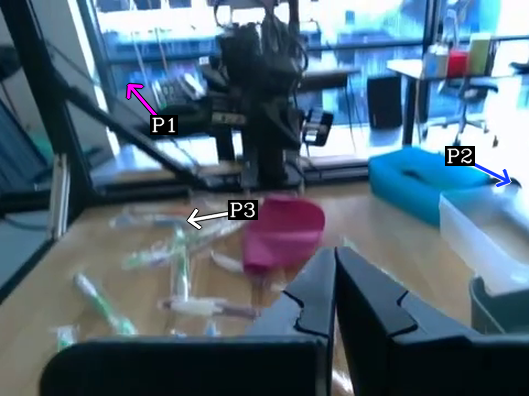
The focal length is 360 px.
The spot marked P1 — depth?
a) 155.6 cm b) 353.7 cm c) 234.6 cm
b)
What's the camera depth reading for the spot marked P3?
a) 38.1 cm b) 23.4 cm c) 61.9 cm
c)
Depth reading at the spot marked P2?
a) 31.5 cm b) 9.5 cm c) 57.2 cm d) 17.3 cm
c)
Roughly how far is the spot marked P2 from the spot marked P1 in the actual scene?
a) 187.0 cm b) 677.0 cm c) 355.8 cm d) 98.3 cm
c)
